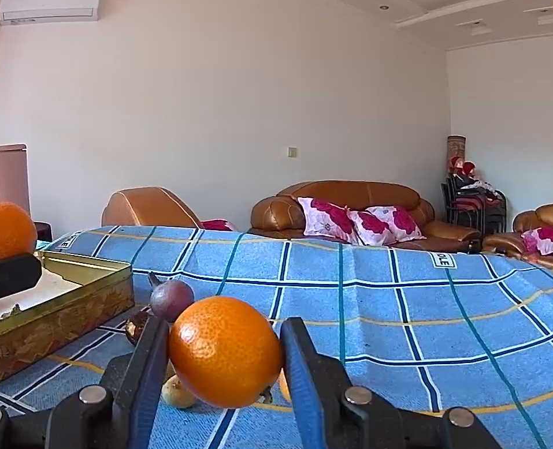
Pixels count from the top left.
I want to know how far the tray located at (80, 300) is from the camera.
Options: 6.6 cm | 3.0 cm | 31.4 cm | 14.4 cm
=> 31.4 cm
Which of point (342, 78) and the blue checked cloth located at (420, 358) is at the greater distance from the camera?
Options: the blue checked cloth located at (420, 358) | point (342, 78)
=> point (342, 78)
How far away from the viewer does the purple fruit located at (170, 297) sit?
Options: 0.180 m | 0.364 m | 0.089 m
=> 0.364 m
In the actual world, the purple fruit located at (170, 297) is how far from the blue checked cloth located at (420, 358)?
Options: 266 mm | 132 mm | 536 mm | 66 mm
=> 266 mm
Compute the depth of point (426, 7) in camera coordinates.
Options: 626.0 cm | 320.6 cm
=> 320.6 cm
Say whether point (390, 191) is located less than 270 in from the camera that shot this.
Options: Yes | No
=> Yes
